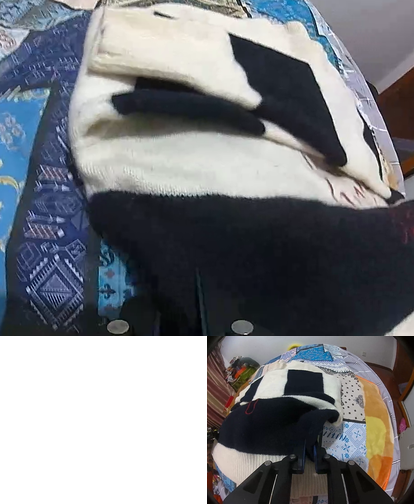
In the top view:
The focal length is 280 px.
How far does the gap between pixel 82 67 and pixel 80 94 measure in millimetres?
30

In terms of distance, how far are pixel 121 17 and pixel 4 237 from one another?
0.186 m

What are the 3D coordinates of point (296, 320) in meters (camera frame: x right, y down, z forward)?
(0.043, 0.068, 0.110)

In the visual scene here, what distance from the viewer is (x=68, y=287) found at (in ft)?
0.359

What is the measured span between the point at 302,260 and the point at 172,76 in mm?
140

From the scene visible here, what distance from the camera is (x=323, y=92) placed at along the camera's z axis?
262mm

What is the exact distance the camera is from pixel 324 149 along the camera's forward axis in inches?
8.72

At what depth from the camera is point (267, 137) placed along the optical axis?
0.200 meters

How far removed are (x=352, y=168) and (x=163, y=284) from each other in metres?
0.208

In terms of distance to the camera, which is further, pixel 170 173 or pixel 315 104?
pixel 315 104

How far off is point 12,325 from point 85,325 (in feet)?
0.131

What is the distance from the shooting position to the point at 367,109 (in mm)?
597

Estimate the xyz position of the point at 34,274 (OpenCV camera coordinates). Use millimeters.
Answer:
(-84, 50, 109)

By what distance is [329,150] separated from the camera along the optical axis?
0.736 ft

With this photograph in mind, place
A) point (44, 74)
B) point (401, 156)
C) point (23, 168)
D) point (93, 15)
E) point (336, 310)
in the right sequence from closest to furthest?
1. point (336, 310)
2. point (23, 168)
3. point (44, 74)
4. point (93, 15)
5. point (401, 156)

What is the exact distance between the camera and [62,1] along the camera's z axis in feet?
1.125

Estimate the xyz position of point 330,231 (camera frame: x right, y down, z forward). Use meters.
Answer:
(0.067, 0.032, 0.136)

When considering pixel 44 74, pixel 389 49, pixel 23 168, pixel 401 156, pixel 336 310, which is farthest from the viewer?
pixel 389 49

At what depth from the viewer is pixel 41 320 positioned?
0.319ft

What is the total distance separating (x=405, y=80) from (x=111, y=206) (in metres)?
2.522

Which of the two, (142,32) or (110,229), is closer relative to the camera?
(110,229)

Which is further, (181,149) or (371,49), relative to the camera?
(371,49)

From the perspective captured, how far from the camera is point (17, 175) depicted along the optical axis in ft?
0.463
